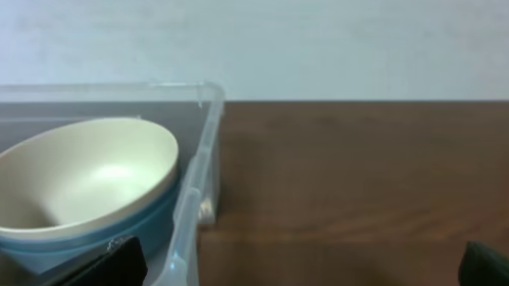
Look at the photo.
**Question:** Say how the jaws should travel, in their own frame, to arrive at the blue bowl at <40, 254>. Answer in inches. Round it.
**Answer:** 7 in to the left, 4 in down and 4 in forward

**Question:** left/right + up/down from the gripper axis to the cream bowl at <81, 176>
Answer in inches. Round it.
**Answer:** 9 in to the left and 4 in down

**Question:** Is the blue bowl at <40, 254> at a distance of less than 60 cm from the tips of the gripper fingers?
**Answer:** yes

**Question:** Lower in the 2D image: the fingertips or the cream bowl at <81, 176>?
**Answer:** the fingertips

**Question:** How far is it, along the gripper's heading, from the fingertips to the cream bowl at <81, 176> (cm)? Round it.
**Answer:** 22 cm

